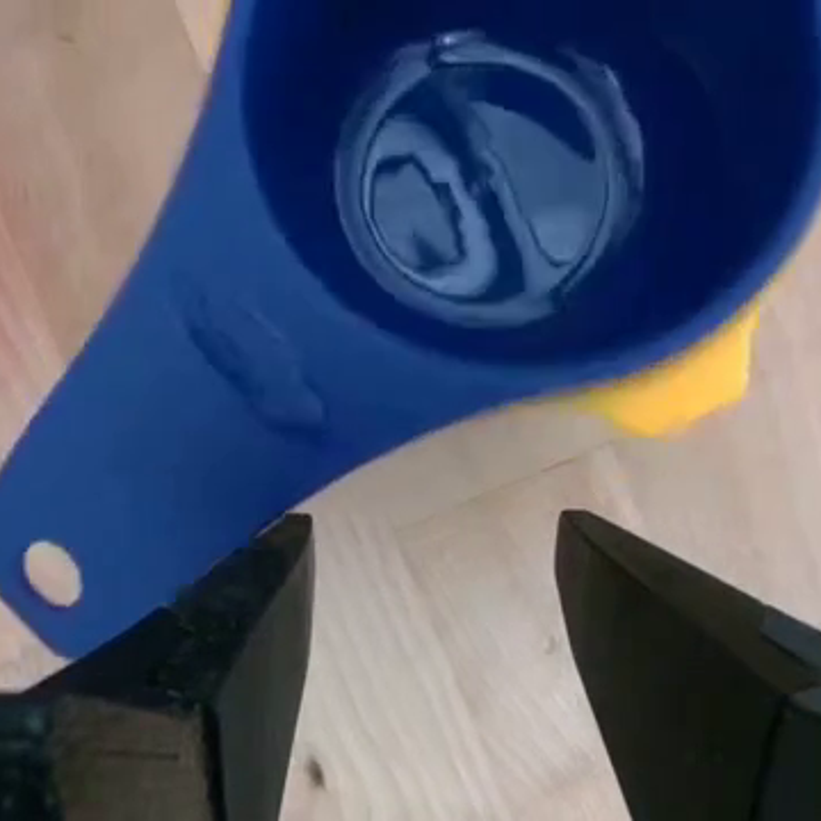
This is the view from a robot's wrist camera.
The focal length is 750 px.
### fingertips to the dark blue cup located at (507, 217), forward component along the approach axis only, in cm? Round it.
2

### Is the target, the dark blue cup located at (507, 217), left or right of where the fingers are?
right

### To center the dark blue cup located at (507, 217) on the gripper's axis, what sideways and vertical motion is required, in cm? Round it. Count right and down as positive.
[1, -4]

